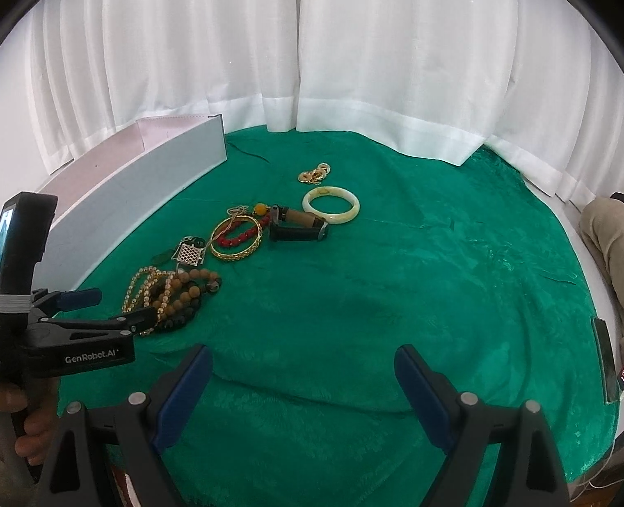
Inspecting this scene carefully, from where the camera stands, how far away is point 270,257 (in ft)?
0.915

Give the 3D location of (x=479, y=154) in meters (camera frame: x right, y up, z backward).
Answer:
(0.451, 0.277, -0.529)

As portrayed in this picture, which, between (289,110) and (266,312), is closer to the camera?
(266,312)

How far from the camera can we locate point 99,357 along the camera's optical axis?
3.71 inches

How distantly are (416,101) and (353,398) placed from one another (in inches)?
20.64

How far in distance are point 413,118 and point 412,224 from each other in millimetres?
281

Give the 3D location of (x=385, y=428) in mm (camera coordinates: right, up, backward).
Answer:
(60, -134, -155)

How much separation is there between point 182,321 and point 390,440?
0.215 metres

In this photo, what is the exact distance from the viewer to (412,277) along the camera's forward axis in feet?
0.856

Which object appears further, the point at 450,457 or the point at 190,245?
the point at 190,245

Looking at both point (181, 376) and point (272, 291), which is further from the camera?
point (272, 291)

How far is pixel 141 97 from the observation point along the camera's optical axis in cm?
54.1

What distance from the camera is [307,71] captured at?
1.453 feet

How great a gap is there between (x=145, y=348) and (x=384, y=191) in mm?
379

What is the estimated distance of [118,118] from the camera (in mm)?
537

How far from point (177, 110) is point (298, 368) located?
73.3 cm

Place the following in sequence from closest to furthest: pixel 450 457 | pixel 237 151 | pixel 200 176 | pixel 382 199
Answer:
1. pixel 450 457
2. pixel 382 199
3. pixel 200 176
4. pixel 237 151

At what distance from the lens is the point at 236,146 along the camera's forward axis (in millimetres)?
495

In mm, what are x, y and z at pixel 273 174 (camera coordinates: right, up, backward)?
(-63, 134, -409)

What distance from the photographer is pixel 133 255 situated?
0.913 ft

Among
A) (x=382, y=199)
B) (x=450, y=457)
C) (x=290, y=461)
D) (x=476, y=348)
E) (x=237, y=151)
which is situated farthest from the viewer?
(x=237, y=151)

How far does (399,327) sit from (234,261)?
0.189 metres

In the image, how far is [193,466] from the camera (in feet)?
0.411
